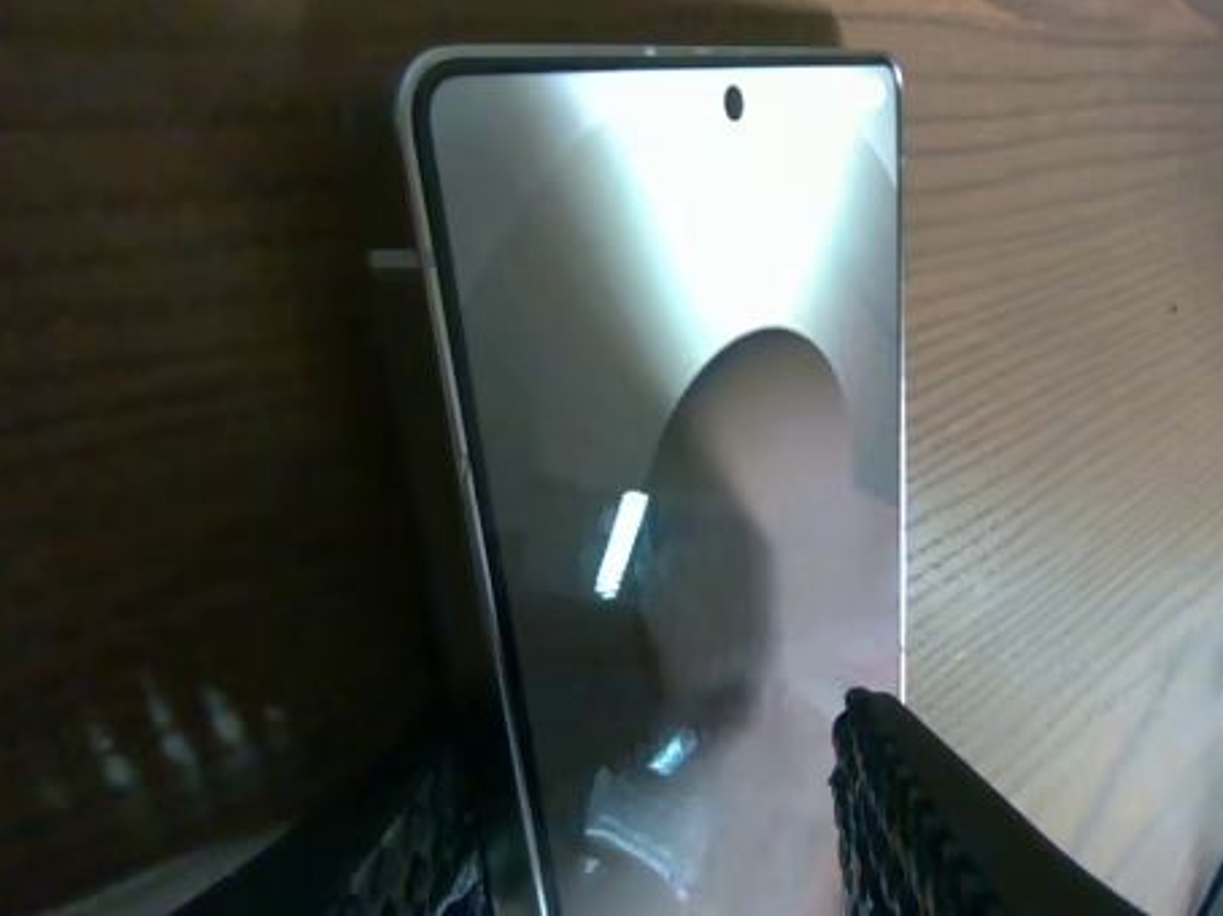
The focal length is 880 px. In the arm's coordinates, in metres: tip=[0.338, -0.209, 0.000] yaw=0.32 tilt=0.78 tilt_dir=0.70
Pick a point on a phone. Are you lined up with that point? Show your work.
Phone: pixel (654, 185)
Spot straight below the gripper: (644, 734)
Gap right in the picture ≈ 0.001 m
Gap up in the picture ≈ 0.059 m
Picture right, in the arm's axes = (cos(yaw), sin(yaw)) = (cos(0.32), sin(0.32)) = (0.949, 0.315)
Picture up, in the arm's axes = (-sin(yaw), cos(yaw)) = (-0.315, 0.949)
Move = gap right × picture right + gap up × picture up = 0.001 × (0.949, 0.315) + 0.059 × (-0.315, 0.949) = (-0.018, 0.056) m
Goal = tip + move = (0.338, -0.209) + (-0.018, 0.056) = (0.320, -0.153) m
Length of the move = √((-0.018)² + 0.056²) = 0.059 m
Lined up (within 0.02 m)? 0.059 ≥ 0.02, so no
